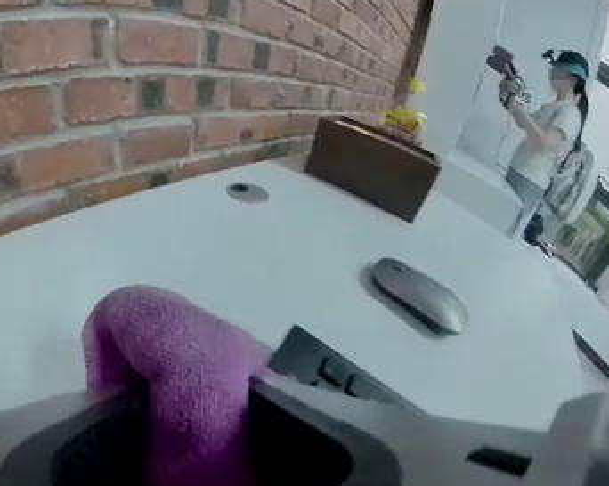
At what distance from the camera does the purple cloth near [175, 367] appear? 0.084m
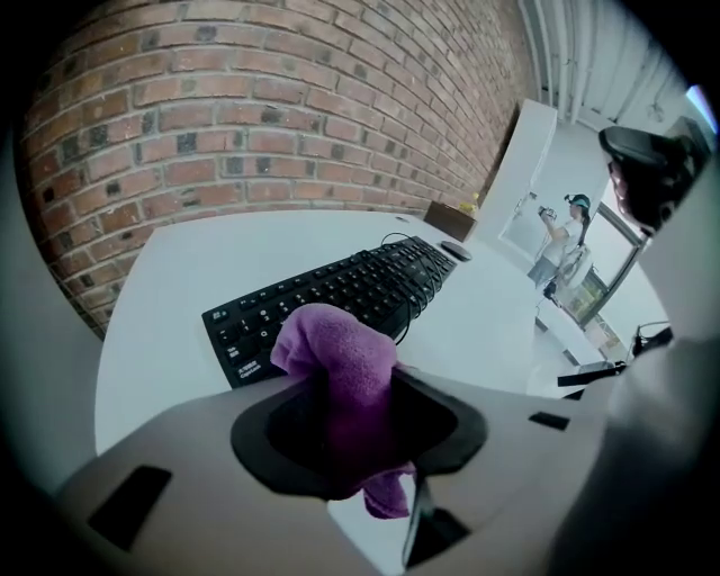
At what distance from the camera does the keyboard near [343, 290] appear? 0.188m
